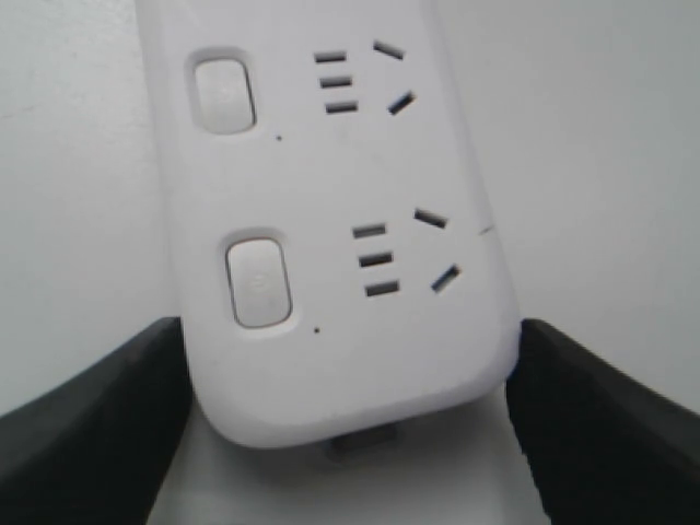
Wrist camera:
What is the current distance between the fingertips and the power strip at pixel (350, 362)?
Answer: ~27 mm.
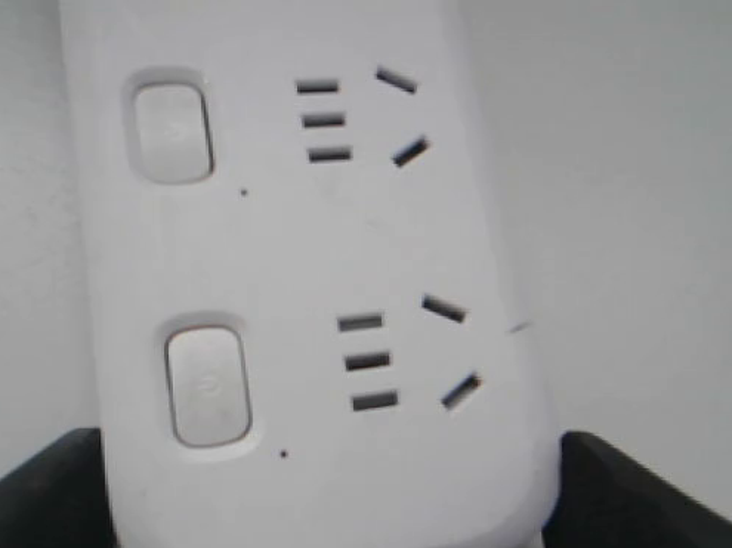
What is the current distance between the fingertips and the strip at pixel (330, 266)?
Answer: ~42 mm.
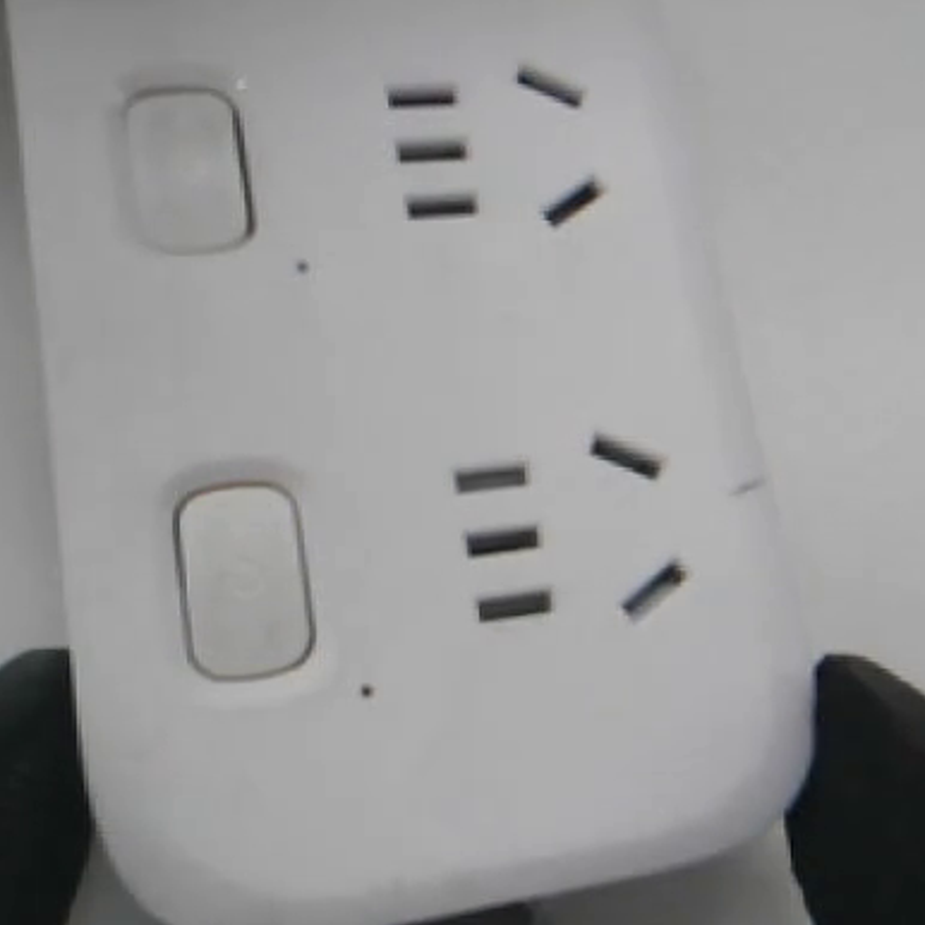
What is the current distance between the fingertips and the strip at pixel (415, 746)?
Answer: ~25 mm.
